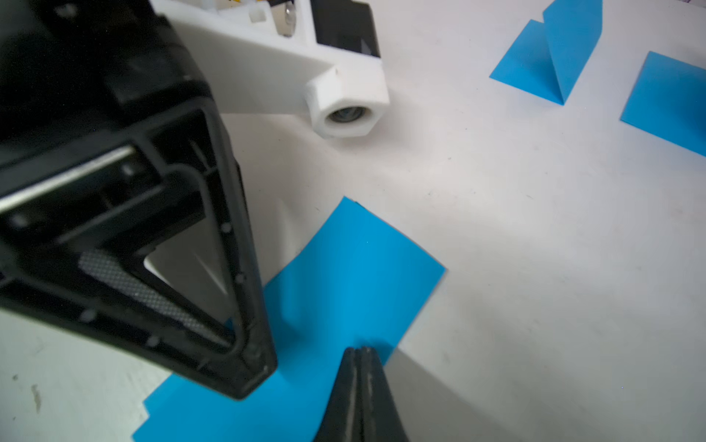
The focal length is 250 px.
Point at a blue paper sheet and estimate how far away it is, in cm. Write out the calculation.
Position in the image: (542, 63)
Edge pixels: (525, 27), (587, 60)
Apparent span = sqrt((587 - 525)^2 + (60 - 27)^2) = 70 px
Real span: about 6.3 cm
Depth = focal length * real span / apparent span = 250 * 6.3 / 70 = 22.5 cm
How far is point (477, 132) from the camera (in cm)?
16.5
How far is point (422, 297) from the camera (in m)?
0.11
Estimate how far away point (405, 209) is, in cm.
13.5
